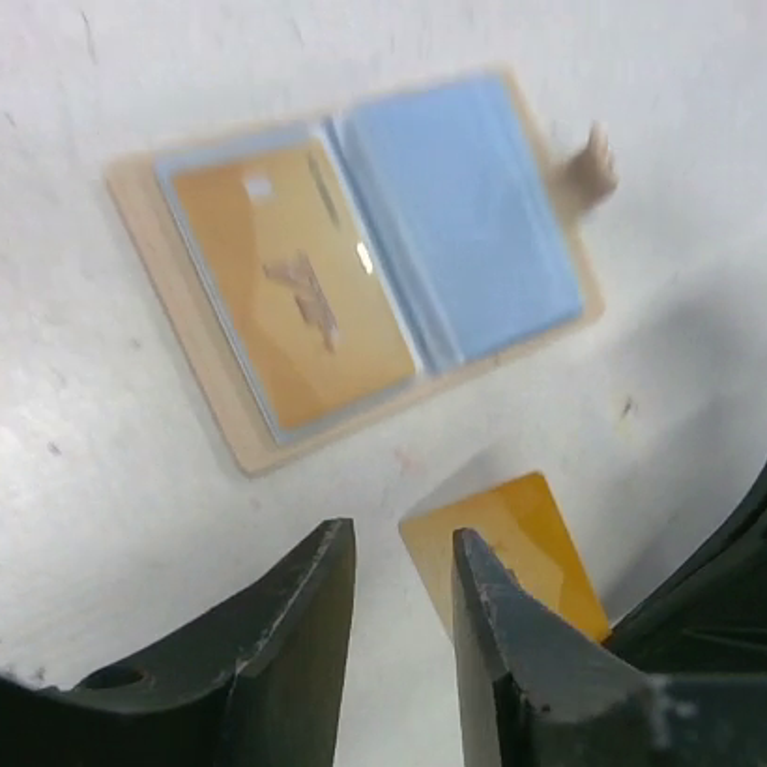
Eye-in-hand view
1. Along its longest axis, how long is the card located at (272,225)? (in centimeters) Answer in JSON.
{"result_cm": 8.5}
2. I'd like the distance from the camera to the card located at (272,225). (in centimeters) Answer in JSON.
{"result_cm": 23.6}
3. What's the actual width across the card located at (272,225)? (in centimeters) Answer in JSON.
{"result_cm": 5.5}
